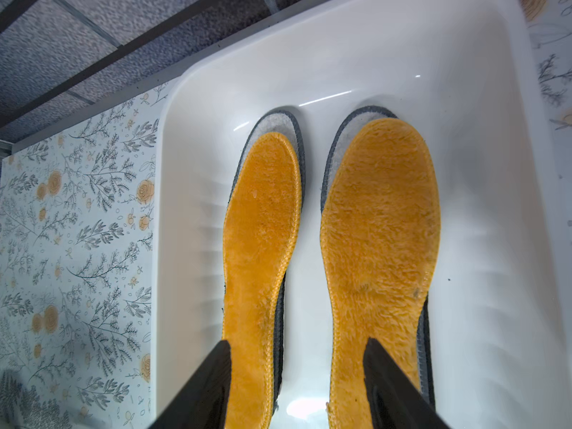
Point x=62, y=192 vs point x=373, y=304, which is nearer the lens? point x=373, y=304
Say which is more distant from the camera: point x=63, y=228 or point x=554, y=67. point x=63, y=228
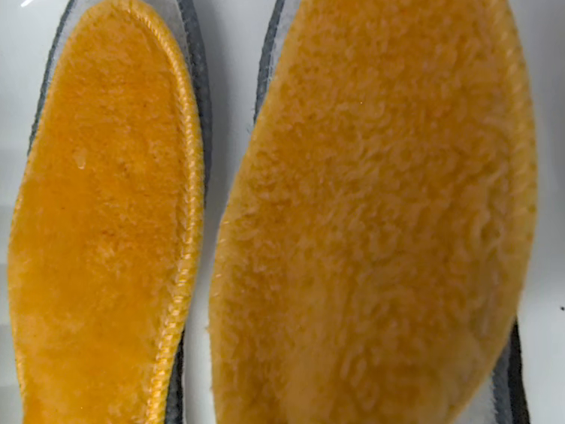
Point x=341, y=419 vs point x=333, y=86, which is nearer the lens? point x=341, y=419
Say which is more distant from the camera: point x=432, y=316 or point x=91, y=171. point x=91, y=171
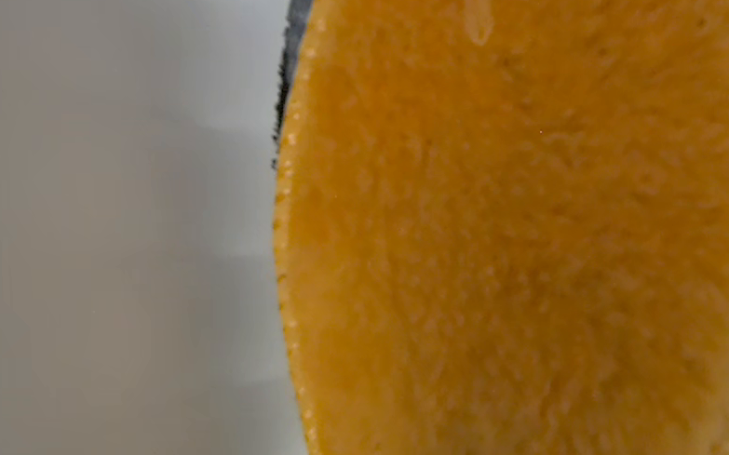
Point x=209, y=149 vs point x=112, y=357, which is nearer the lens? point x=112, y=357
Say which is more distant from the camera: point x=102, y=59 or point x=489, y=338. point x=102, y=59
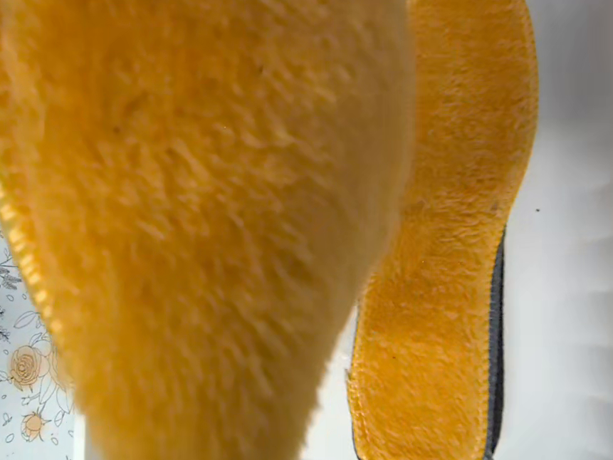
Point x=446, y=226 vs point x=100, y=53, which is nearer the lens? point x=100, y=53
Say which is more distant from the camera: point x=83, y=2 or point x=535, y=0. point x=535, y=0
